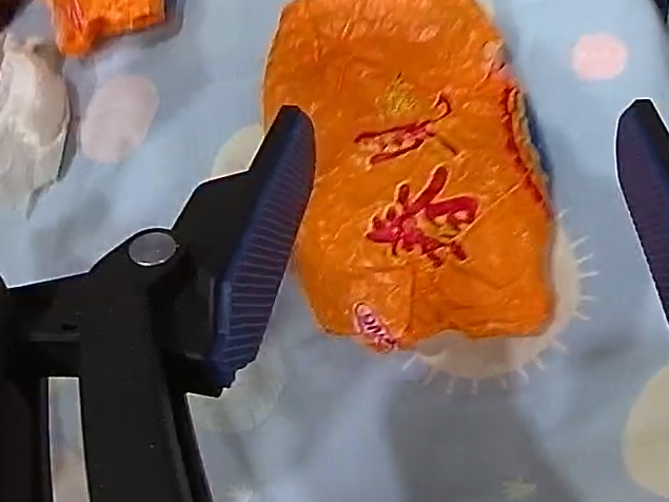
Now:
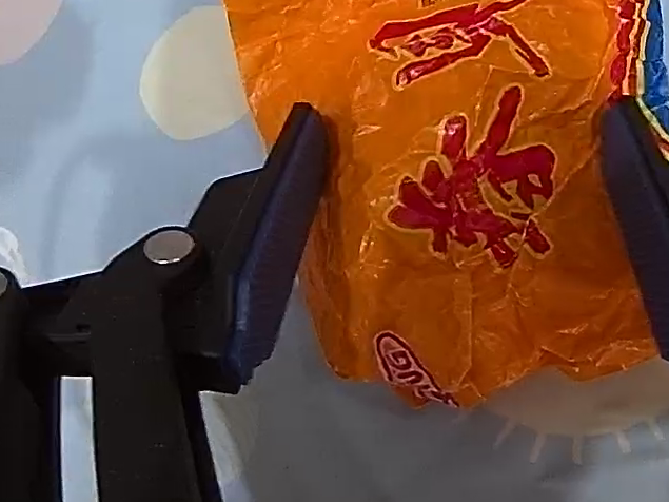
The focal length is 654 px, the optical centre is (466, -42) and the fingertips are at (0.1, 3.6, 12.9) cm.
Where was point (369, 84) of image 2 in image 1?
[351, 164]
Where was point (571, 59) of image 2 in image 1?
[476, 149]
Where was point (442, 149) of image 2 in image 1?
[397, 200]
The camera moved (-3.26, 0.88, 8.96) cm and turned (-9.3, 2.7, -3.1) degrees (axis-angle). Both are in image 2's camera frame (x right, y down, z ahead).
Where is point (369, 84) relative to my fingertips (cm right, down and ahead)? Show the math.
Same point in image 1: (351, 164)
Lens distortion: too large to triangulate
Depth by eye ≈ 11.3 cm
Right of the camera = (x − centre x) × depth ÷ focal length = (369 − 466) × 11.3 ÷ 654 = -1.7 cm
Down from the camera = (y − centre y) × depth ÷ focal length = (84 − (-42)) × 11.3 ÷ 654 = 2.2 cm
Offset = (right, down, depth) − fingertips = (-1.7, 2.2, 11.3) − (0.1, 3.6, 12.9) = (-1.8, -1.4, -1.6) cm
Between the fingers? maybe
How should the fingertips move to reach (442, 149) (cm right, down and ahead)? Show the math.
Same point in image 1: (397, 200)
Lens distortion: too large to triangulate
Depth by eye ≈ 10.4 cm
Right of the camera = (x − centre x) × depth ÷ focal length = (442 − 466) × 10.4 ÷ 654 = -0.4 cm
Down from the camera = (y − centre y) × depth ÷ focal length = (149 − (-42)) × 10.4 ÷ 654 = 3.0 cm
Offset = (right, down, depth) − fingertips = (-0.4, 3.0, 10.4) − (0.1, 3.6, 12.9) = (-0.5, -0.6, -2.5) cm
Between the fingers? maybe
